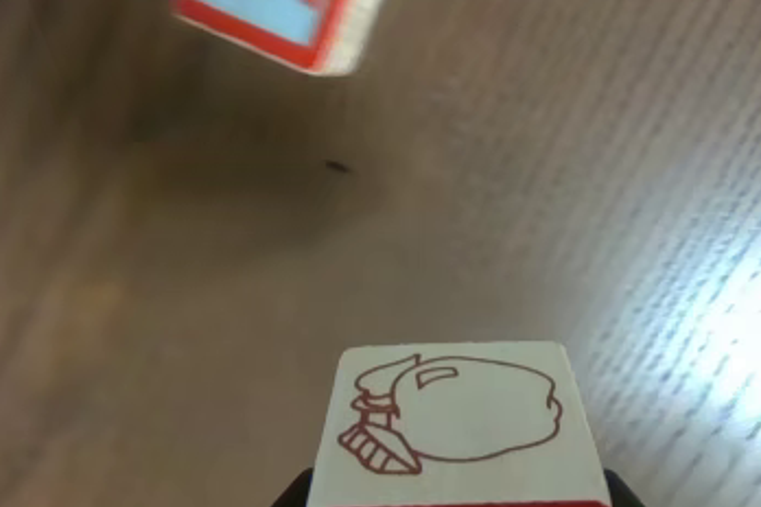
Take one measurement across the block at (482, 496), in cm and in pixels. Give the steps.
Real span ~ 3.0 cm
Opposite edges: (309, 496), (609, 496)
Span in the image = 609 - 309 = 300 px
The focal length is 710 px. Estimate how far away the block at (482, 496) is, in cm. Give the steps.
Distance from the camera = focal length * real span / span in the image = 710 * 3.0 / 300 = 7.1 cm
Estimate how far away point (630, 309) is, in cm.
16.9
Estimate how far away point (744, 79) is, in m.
0.155
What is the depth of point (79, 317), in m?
0.176
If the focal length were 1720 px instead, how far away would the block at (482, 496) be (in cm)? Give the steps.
Distance from the camera = focal length * real span / span in the image = 1720 * 3.0 / 300 = 17.2 cm
